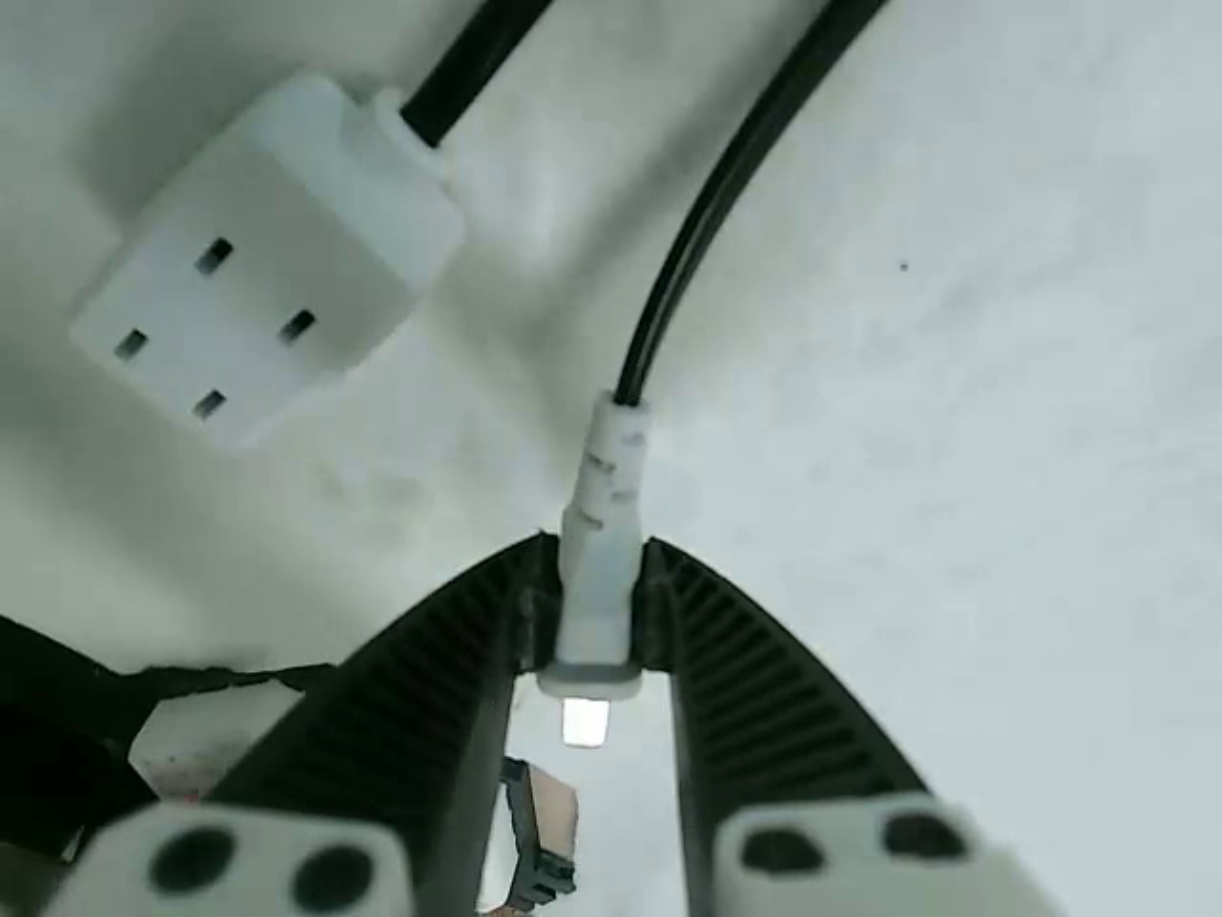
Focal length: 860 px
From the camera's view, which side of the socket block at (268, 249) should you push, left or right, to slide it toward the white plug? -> left
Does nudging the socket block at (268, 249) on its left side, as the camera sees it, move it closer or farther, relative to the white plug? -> closer
